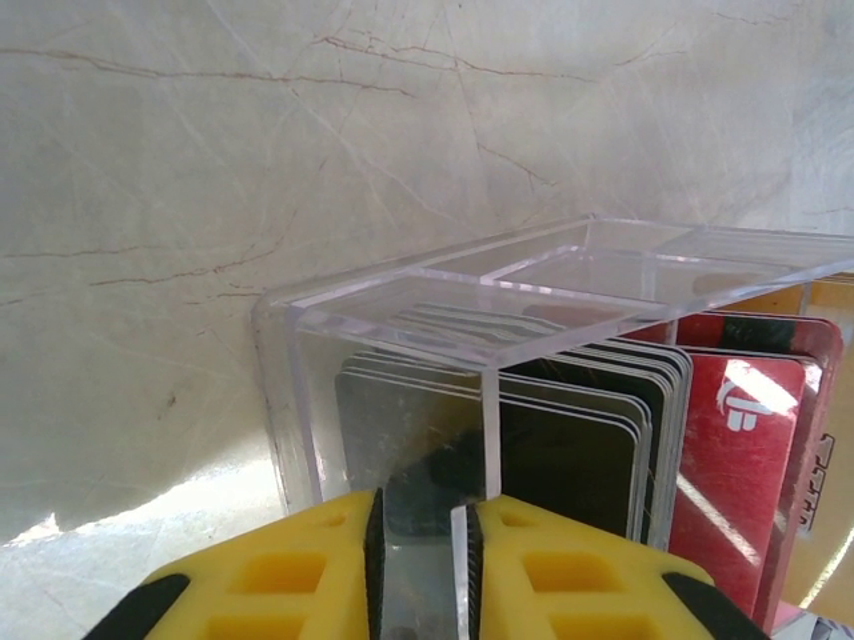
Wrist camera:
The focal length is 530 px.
Q: fingertips—the credit cards seen at (574, 454) distance (centimetres)? Format: JSON
A: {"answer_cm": 3.0}
